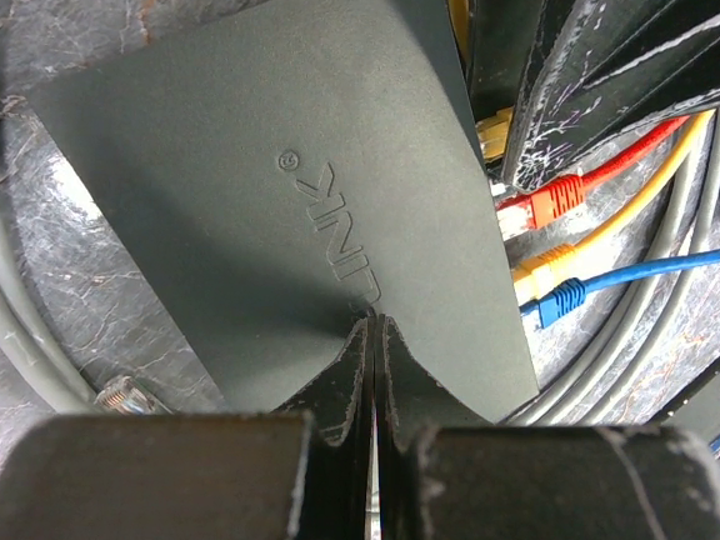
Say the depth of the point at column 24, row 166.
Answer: 13.0 centimeters
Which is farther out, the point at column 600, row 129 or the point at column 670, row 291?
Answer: the point at column 670, row 291
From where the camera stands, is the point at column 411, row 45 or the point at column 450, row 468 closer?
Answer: the point at column 450, row 468
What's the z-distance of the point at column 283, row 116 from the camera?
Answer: 12.3 centimeters
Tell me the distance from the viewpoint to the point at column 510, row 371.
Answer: 18.0 centimeters
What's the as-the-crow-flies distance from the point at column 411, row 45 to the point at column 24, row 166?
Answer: 10.6 centimeters
